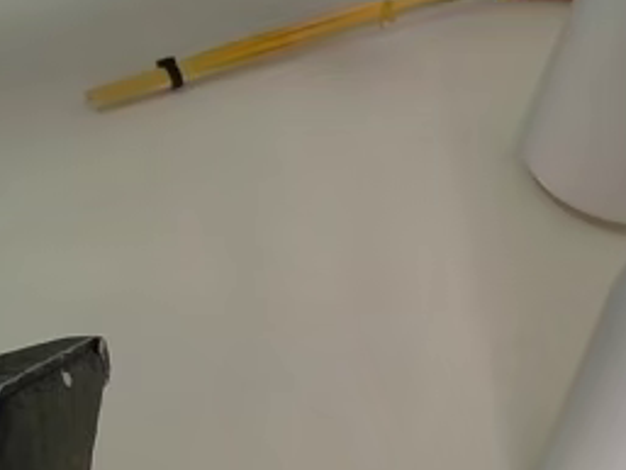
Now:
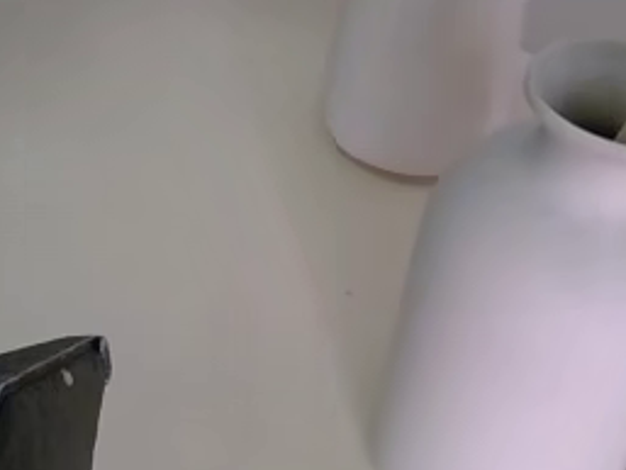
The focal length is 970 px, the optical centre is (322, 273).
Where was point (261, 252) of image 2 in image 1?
[438, 283]
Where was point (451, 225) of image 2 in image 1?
out of view
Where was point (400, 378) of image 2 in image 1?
[563, 454]
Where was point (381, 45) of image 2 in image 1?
[596, 82]
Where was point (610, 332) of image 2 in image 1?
out of view
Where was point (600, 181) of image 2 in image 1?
out of view
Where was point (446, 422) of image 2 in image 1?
out of view
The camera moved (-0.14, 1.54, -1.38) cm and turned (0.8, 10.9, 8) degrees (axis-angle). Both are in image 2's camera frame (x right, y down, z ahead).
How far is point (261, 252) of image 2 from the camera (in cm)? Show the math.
Same point in image 1: (438, 283)
Lens distortion: small
Without the rotation = (438, 283) rotated by (-0.8, -10.9, -8) degrees = (255, 293)
Parallax in y = 293 - 252 = 41 px
Pixels from centre = 293 - 273 = 20 px
Depth = (focal length * move down - pixels from centre * move ahead) / parallax = (970 * 1.54 - 20 * (-1.38)) / 41 = (1493.8 - (-27.6)) / 41 = 1521.4 / 41 = 37.1 cm
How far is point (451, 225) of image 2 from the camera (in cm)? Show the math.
Same point in image 1: out of view, so can't triangulate
Depth by eye ~ 23.9 cm
